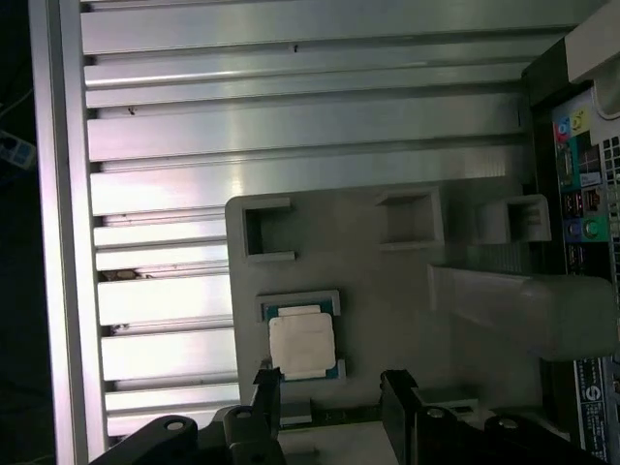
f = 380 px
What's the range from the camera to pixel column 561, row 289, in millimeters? 138 millimeters
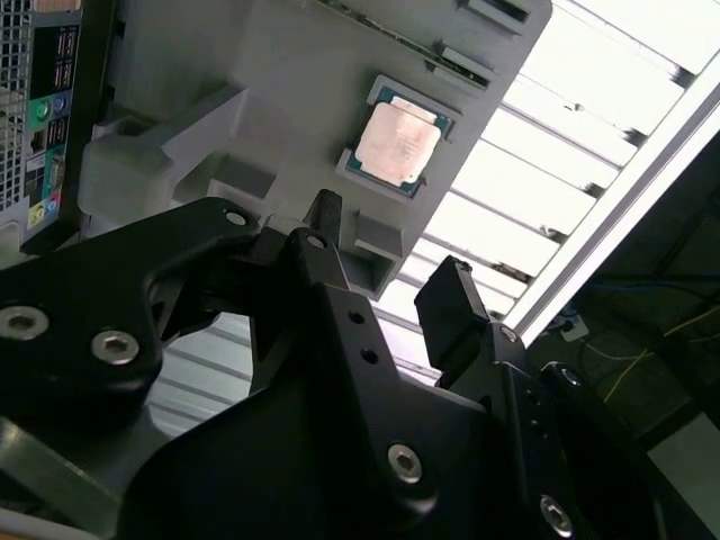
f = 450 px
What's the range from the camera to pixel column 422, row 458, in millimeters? 64 millimeters
